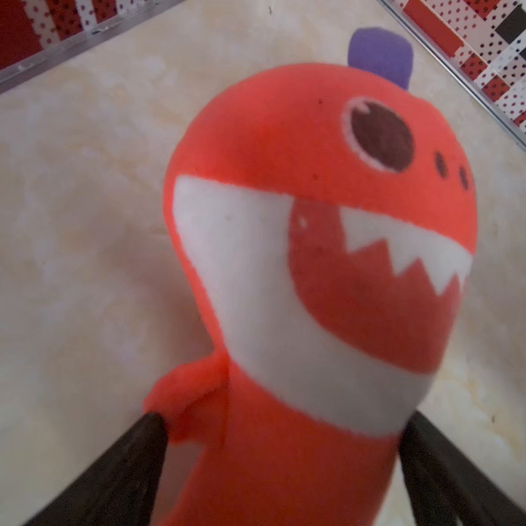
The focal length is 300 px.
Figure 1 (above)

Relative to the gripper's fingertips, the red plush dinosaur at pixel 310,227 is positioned 7 mm right, 62 mm up and 6 mm forward.
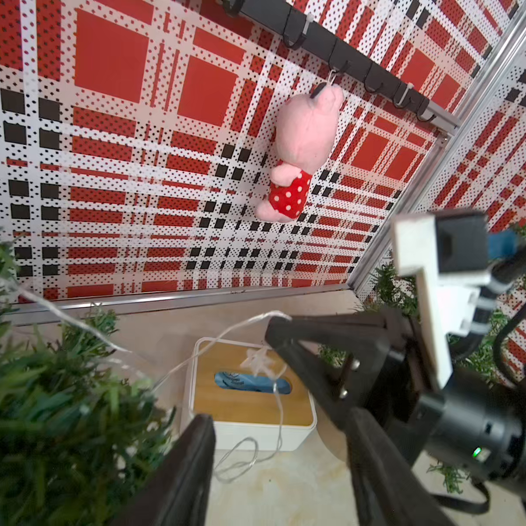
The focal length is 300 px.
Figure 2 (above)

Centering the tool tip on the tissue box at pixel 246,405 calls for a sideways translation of 44 mm left.
